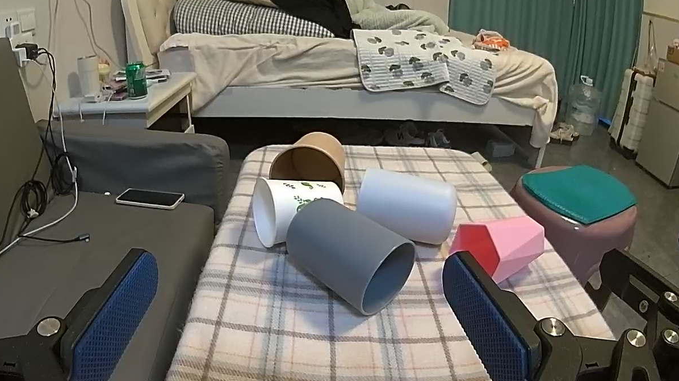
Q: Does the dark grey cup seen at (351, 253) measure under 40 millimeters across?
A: Nope.
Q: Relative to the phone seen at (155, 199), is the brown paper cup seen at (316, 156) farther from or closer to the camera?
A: Closer.
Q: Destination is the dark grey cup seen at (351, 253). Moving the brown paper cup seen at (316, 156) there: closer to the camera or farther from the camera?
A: Closer.
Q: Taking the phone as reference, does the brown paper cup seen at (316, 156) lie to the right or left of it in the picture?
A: Right.
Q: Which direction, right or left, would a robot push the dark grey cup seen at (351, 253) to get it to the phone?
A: Left.
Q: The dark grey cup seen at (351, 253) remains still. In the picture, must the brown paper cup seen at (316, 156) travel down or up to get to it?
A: Down.
